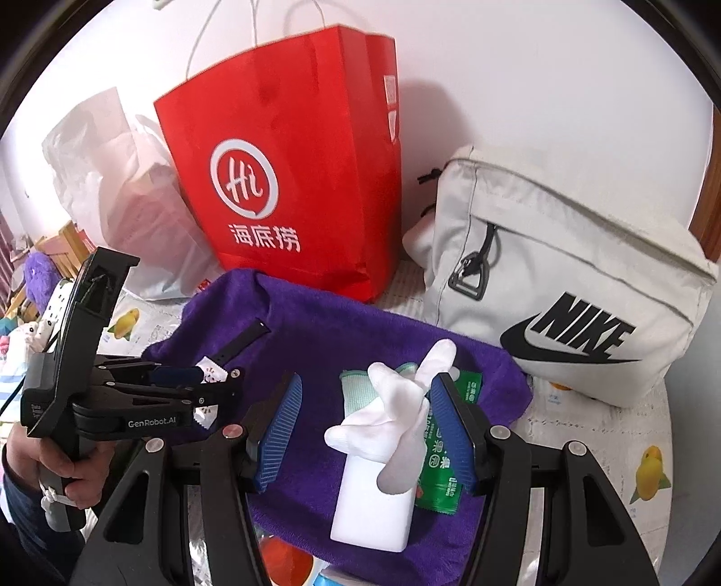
<question>In terms of depth, which comes first from the camera: point [479, 350] or point [389, 260]? Use a full sentence.</question>
<answer>Between point [479, 350] and point [389, 260], the lens is nearest to point [479, 350].</answer>
<question>Work out how far point [316, 101] is from point [463, 518]. Use a full sentence.</question>
<answer>The real-world distance between point [316, 101] and point [463, 518] is approximately 11.8 inches.</answer>
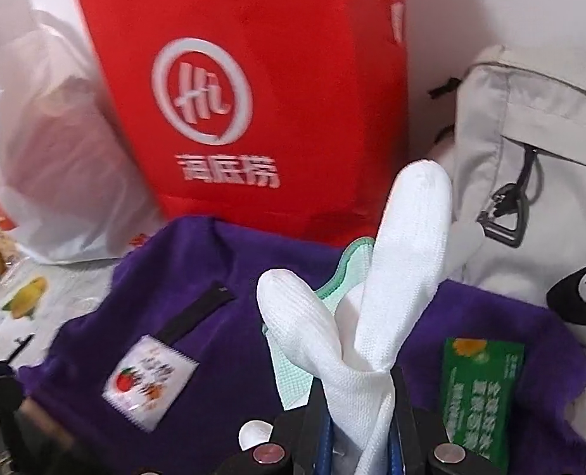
<question>In terms of depth, which comes first from the camera: point [105, 102] or point [505, 448]? Use a full sentence.</question>
<answer>Between point [105, 102] and point [505, 448], the lens is nearest to point [505, 448].</answer>
<question>Work out how far point [105, 102] is from point [437, 86]. Use a full sentence.</question>
<answer>The real-world distance between point [105, 102] and point [437, 86] is approximately 14.4 inches.</answer>
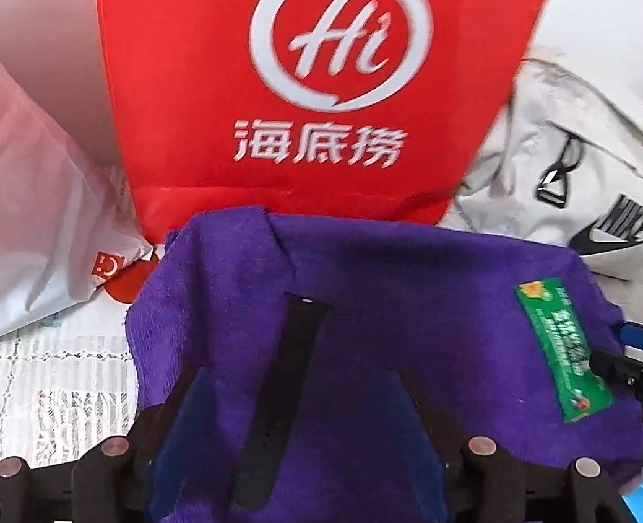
<question>In terms of depth, which comes first from the camera: point [614, 177] or point [318, 100]? Use a full sentence.</question>
<answer>Between point [614, 177] and point [318, 100], the lens is nearest to point [318, 100].</answer>
<question>Work out how far point [280, 51] is from point [614, 177]. Use a full sentence.</question>
<answer>The real-world distance between point [280, 51] and point [614, 177] is approximately 11.8 inches.</answer>
